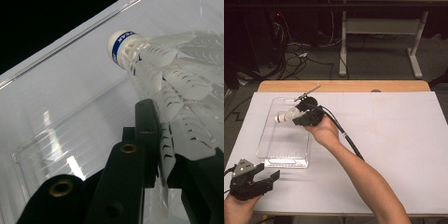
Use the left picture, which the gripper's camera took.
Query: What depth would a depth sensor at the camera report for the surface at (78, 142) in inches?
Result: 8.4
Query: Checking: how far is the surface at (216, 22) from my camera right now in inches?
Result: 8.9
Query: If you measured straight from the surface at (87, 173) to the surface at (149, 163) with a ruler, what would you get in inches?
Result: 5.1
Query: Using depth, how far is the surface at (24, 88) from the surface at (78, 142) in inches?
Result: 4.6
Query: As seen in the photo, which lies farther from the camera: the surface at (24, 88) or the surface at (87, 173)?
Result: surface at (24, 88)
Query: farther from camera: the surface at (149, 163) or the surface at (37, 136)?
Result: surface at (37, 136)
Query: Q: distance between the surface at (216, 22) and the surface at (66, 91) in inches?
Result: 7.8
